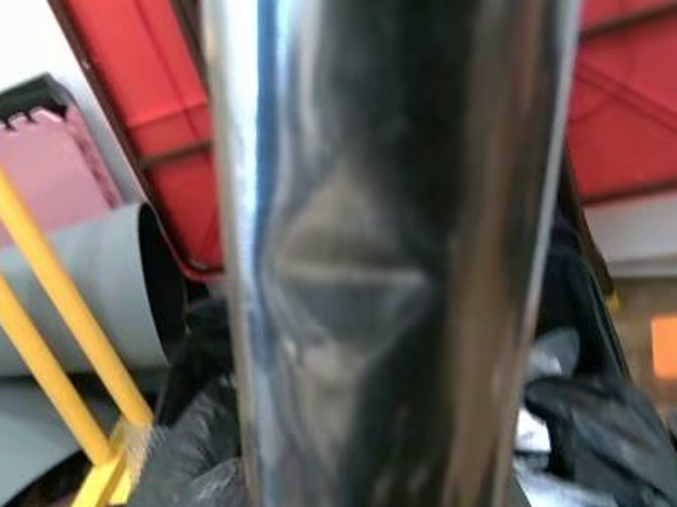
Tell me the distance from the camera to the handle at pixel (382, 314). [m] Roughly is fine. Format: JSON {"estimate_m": 0.05}
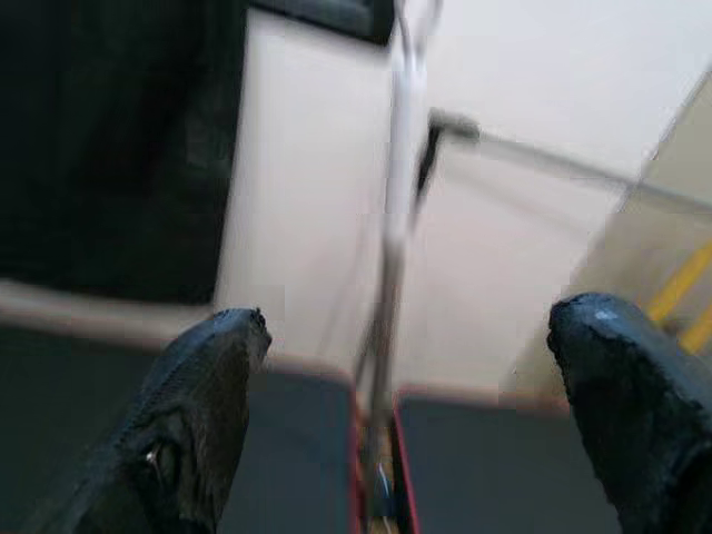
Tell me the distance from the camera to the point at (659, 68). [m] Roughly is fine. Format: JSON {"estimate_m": 0.80}
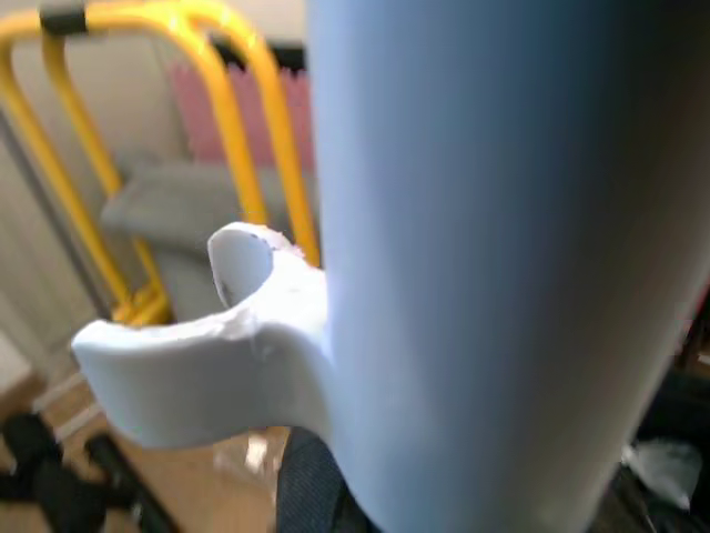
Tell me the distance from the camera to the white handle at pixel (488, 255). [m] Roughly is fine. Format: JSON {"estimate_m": 0.07}
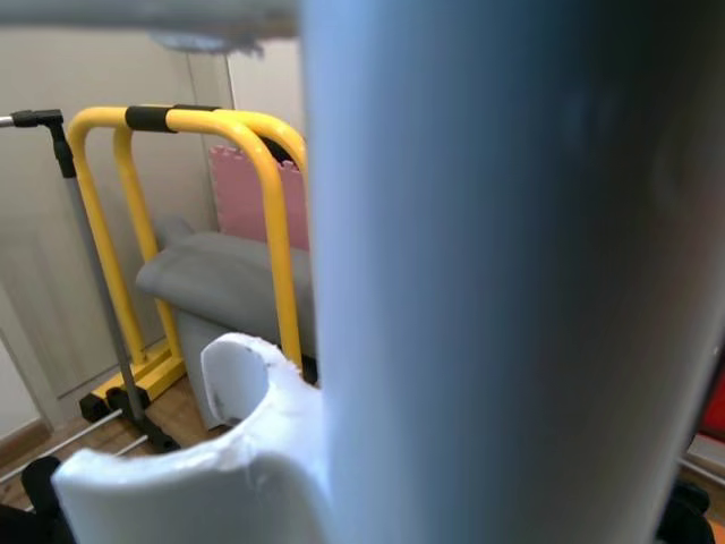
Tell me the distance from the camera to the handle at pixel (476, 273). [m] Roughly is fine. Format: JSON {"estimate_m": 0.11}
